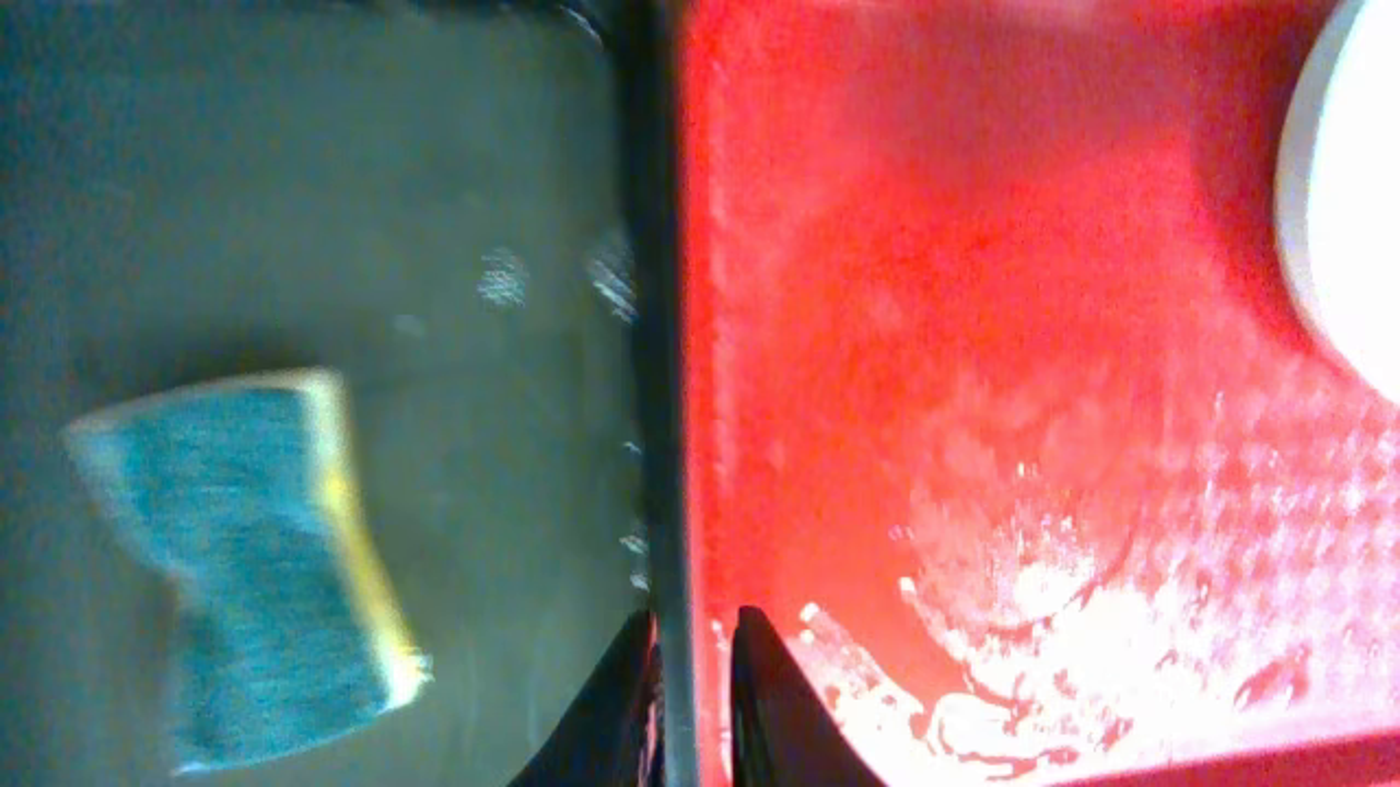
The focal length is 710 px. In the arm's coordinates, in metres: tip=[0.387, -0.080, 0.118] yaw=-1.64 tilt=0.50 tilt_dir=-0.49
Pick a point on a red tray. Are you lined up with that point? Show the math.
Red tray: at (987, 329)
Where the gripper would land: (612, 503)
Gap right in the picture ≈ 0.127 m
Gap up in the picture ≈ 0.056 m
Picture right, in the arm's axes = (cos(yaw), sin(yaw)) = (cos(-1.64), sin(-1.64)) = (-0.069, -0.998)
Picture up, in the arm's axes = (-sin(yaw), cos(yaw)) = (0.998, -0.069)
Move = gap right · picture right + gap up · picture up = 0.127 · (-0.069, -0.998) + 0.056 · (0.998, -0.069) = (0.047, -0.131) m
Goal = tip + move = (0.387, -0.080) + (0.047, -0.131) = (0.434, -0.211) m
Length of the move = √(0.047² + (-0.131)²) = 0.139 m
Lined up (within 0.02 m)? 0.139 ≥ 0.02, so no
